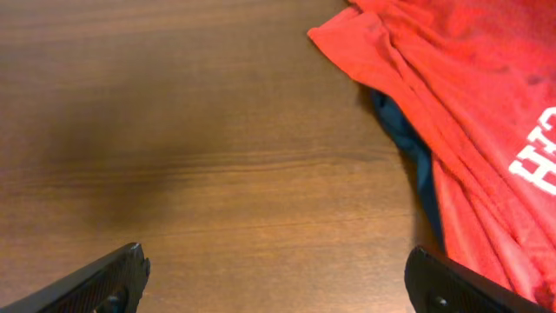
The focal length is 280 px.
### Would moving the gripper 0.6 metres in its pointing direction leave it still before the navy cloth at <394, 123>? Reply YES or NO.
NO

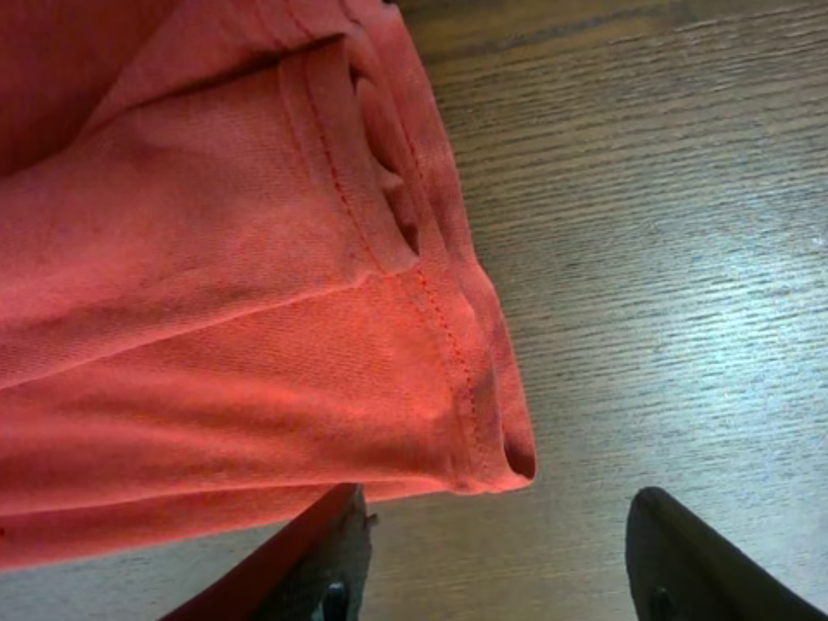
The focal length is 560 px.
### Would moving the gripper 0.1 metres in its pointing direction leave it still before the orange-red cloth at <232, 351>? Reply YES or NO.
NO

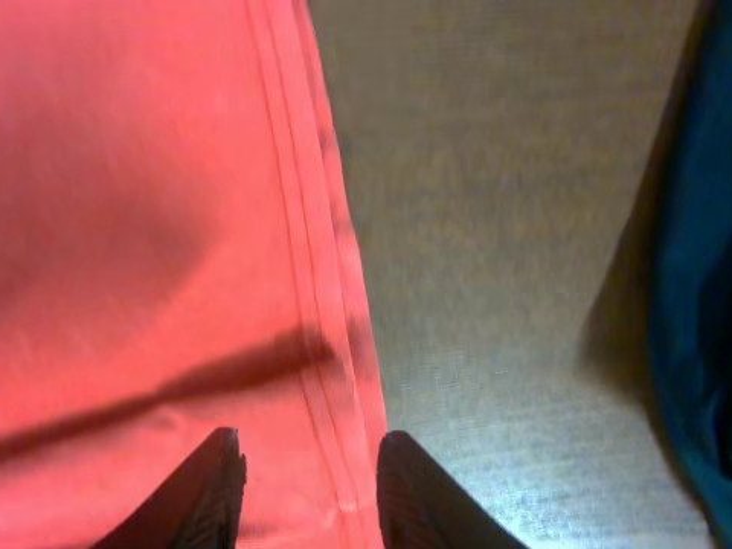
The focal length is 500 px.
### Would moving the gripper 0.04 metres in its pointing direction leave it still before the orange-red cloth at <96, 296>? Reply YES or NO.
YES

